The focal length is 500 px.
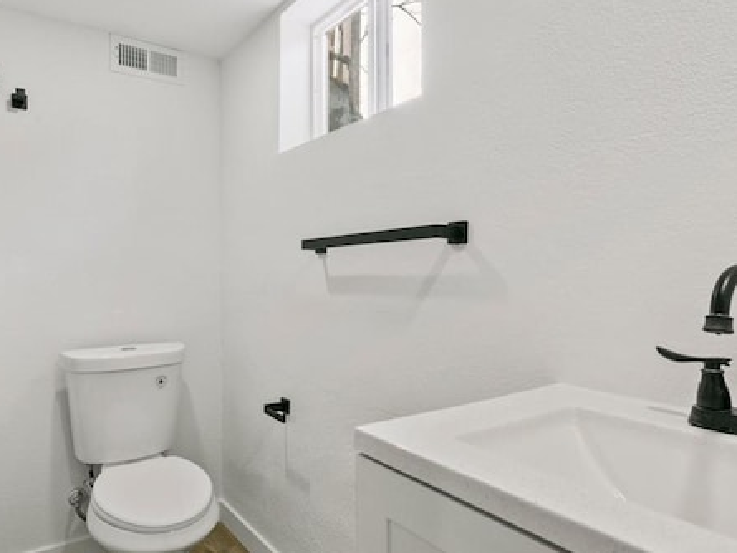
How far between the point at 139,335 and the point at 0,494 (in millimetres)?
771

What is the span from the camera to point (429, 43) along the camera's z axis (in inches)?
51.0

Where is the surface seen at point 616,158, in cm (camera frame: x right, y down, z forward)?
(44, -21, 94)

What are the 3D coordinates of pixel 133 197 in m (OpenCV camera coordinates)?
(-1.02, -0.34, 2.07)

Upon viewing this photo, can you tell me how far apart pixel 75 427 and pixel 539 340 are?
1662 millimetres

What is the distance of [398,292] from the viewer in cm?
137

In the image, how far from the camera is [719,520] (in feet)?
2.20

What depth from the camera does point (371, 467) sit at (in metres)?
0.66

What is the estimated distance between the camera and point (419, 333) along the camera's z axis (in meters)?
1.30

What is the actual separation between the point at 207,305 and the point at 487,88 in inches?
62.9

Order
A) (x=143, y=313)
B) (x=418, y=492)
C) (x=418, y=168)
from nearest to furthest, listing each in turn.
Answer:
(x=418, y=492)
(x=418, y=168)
(x=143, y=313)

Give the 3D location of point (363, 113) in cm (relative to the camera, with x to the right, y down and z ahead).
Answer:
(-2, -57, 176)

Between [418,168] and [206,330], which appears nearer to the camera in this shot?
[418,168]

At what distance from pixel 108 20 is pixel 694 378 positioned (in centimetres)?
223

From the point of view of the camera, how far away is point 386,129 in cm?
141

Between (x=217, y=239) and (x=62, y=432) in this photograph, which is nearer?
(x=62, y=432)

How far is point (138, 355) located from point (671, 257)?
1700 millimetres

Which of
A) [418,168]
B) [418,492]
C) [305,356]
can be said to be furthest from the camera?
[305,356]

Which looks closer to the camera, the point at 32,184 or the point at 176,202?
the point at 32,184

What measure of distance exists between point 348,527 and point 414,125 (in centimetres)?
118

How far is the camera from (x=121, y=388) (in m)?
1.78

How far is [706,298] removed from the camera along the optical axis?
0.83 metres

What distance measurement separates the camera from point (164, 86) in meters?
2.15
